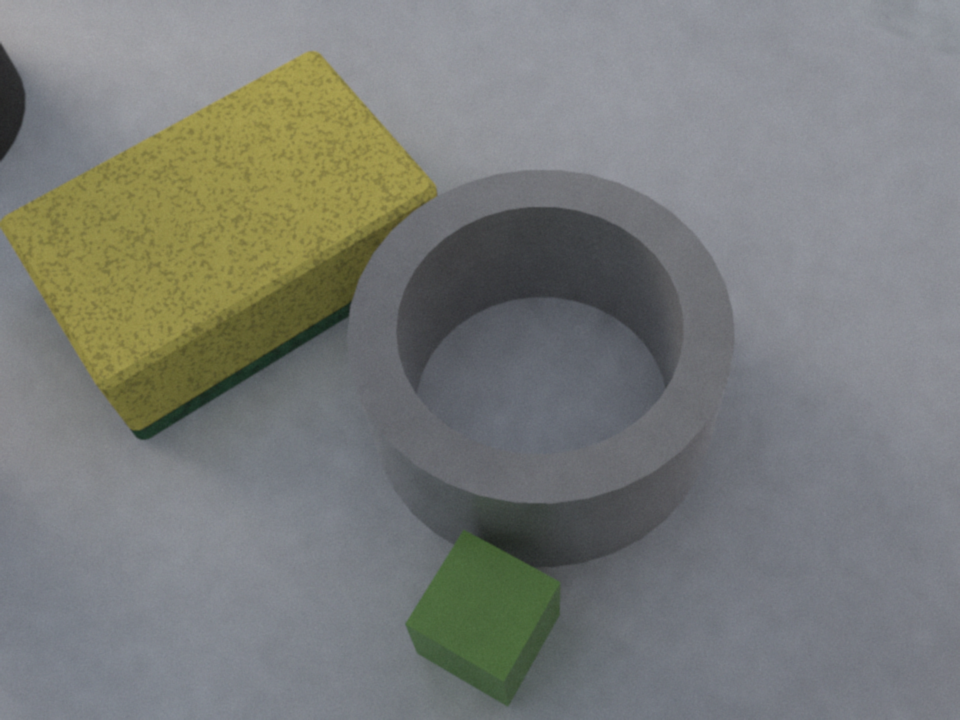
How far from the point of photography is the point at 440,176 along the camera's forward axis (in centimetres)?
38.7

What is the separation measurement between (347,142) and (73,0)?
163 millimetres

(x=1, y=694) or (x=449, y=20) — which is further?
(x=449, y=20)

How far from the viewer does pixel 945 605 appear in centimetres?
30.7

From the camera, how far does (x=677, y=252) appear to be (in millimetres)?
309

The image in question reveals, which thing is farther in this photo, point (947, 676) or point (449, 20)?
point (449, 20)

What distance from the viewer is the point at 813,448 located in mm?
331

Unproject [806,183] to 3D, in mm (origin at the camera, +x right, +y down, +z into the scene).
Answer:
(108, -58, 377)

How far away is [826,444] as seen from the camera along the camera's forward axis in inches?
13.06

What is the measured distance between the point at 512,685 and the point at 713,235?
0.161 m

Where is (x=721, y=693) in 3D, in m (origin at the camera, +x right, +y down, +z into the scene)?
(0.063, 0.088, 0.299)

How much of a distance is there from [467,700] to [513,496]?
0.063m

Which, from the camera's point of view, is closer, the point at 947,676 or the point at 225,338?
the point at 947,676

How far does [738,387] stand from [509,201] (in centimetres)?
9.0

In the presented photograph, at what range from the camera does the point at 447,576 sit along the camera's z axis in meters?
0.289

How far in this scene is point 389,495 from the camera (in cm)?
33.2

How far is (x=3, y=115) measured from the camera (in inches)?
15.62

